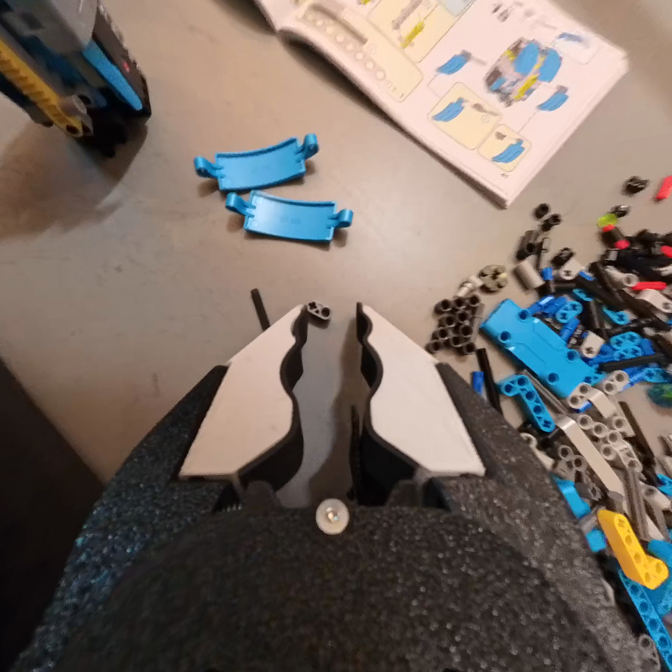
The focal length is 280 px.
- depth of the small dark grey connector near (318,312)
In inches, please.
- Depth: 6.3 inches.
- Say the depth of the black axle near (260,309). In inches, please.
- That's 6.3 inches.
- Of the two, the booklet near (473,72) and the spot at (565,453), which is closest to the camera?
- Going with the spot at (565,453).
